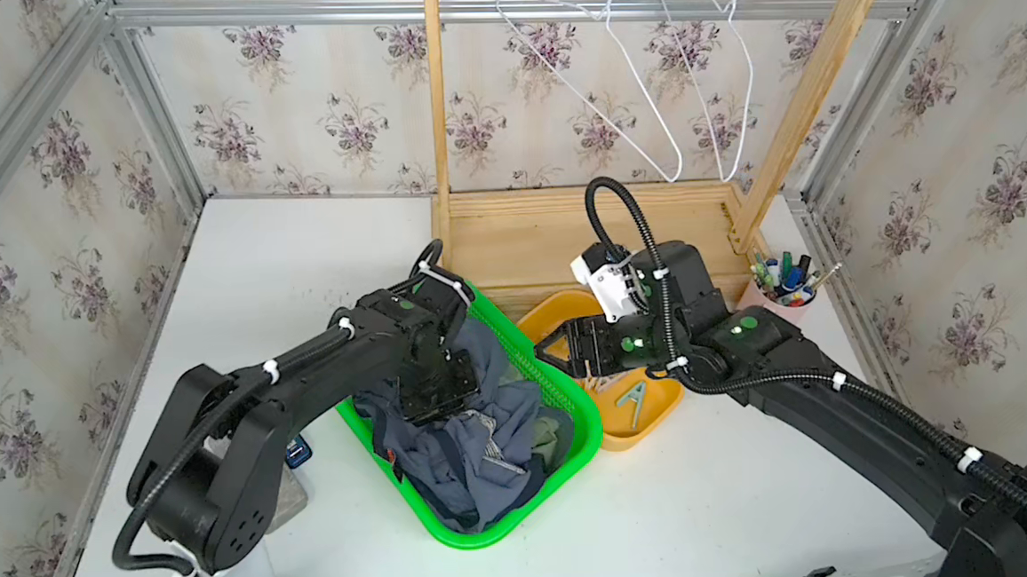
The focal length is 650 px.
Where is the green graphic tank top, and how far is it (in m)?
(554, 427), 0.880 m
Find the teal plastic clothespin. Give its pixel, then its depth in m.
(635, 394), 0.954 m
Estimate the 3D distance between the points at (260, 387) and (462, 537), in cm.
36.8
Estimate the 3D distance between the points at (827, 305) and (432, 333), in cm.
75.4
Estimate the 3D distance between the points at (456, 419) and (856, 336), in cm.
69.3
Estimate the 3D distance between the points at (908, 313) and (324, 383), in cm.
95.3
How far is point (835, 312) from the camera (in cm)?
107.5
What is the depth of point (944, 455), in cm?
45.5
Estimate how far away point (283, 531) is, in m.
0.840
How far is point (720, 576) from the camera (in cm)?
82.6
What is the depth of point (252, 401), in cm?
49.2
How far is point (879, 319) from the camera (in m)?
1.110
